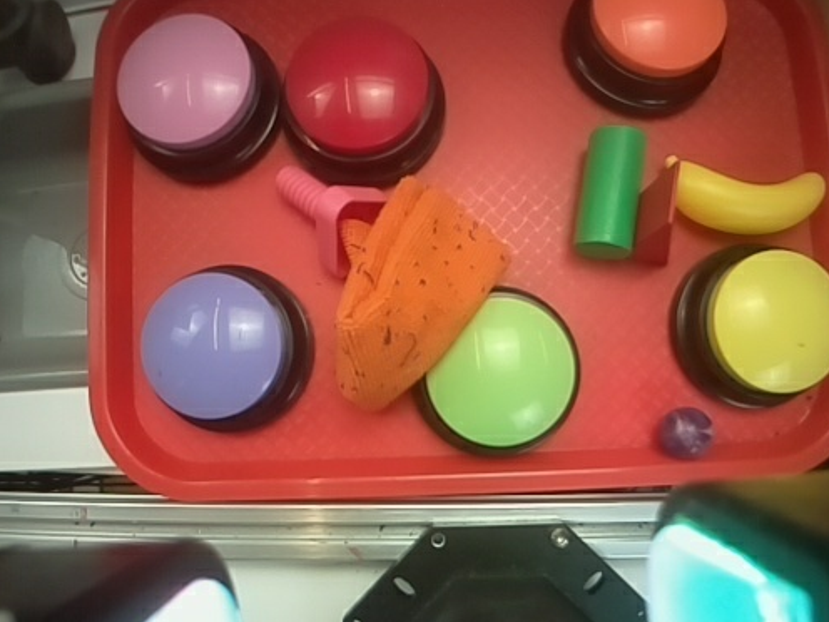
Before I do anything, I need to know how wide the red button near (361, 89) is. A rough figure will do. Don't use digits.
Seven centimetres
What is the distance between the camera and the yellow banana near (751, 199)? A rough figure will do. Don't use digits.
Twenty-eight centimetres
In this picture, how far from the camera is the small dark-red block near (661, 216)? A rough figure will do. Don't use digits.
Twenty-six centimetres
